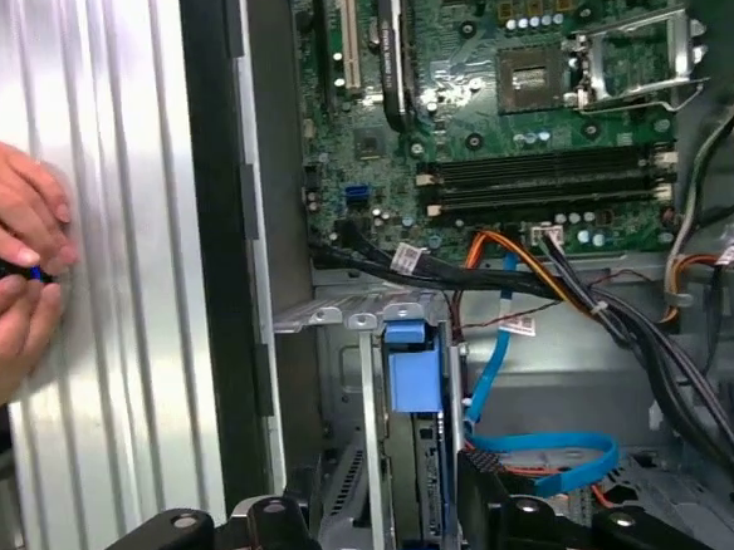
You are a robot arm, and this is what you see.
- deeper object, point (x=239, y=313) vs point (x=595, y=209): point (x=595, y=209)
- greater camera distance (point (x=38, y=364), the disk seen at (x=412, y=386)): point (x=38, y=364)
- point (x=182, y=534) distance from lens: 96 millimeters
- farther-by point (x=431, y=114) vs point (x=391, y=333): 135 millimeters
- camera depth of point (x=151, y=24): 393 millimeters
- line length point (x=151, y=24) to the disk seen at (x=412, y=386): 361 millimeters
